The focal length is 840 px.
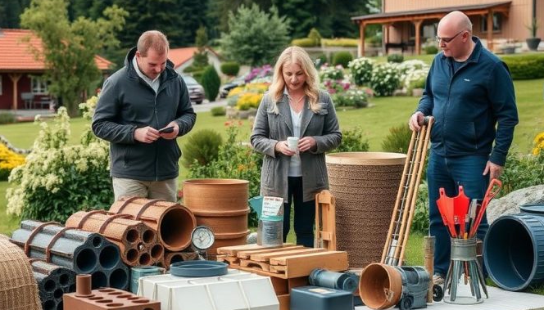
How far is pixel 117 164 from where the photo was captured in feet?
20.7

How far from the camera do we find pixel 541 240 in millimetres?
6321

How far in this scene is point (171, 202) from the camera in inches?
249

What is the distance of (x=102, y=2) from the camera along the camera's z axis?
64.0 meters

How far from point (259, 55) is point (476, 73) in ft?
122

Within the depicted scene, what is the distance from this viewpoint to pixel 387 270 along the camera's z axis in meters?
5.73

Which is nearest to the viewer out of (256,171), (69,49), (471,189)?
(471,189)

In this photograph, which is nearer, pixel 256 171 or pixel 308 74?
pixel 308 74

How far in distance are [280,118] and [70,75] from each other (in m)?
30.3

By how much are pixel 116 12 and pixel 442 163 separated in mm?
33905

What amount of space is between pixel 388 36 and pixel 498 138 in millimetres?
36493

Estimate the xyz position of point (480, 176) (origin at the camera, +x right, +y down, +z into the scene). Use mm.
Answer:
(1501, 153, 6147)

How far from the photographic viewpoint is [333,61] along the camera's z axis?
38.0m

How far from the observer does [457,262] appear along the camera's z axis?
6.00 meters

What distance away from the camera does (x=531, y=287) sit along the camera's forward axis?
650 cm

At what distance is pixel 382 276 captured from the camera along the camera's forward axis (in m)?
5.96

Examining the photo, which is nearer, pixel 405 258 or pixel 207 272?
pixel 207 272

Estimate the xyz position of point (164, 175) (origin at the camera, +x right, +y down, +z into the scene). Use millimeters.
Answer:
(-818, 156, 6355)

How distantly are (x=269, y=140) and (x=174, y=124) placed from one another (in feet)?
2.38

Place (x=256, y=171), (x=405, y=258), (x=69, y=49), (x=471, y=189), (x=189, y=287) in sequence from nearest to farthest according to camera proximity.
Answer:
(x=189, y=287) → (x=471, y=189) → (x=405, y=258) → (x=256, y=171) → (x=69, y=49)

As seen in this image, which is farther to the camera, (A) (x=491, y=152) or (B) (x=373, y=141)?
(B) (x=373, y=141)

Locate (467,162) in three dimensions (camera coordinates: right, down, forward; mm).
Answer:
(1415, 53, 6176)

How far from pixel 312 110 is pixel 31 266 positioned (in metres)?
2.33
